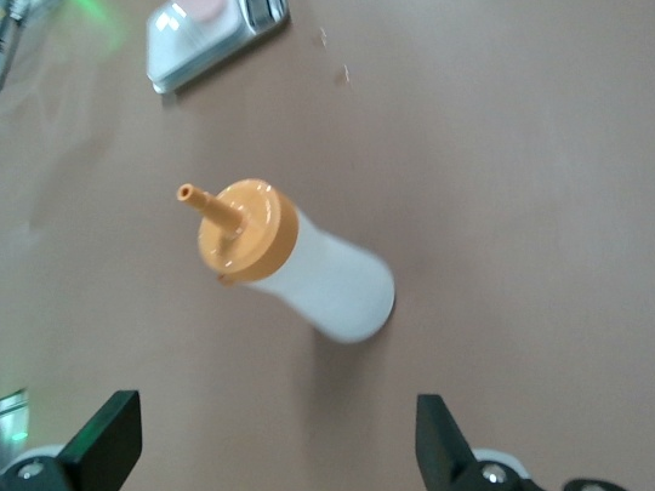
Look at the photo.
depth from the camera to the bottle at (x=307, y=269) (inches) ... 10.3
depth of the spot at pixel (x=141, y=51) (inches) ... 27.4
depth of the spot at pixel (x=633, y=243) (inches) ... 11.8
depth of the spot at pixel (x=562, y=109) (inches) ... 13.9
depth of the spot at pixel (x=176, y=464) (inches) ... 15.4
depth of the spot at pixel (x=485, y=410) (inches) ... 11.9
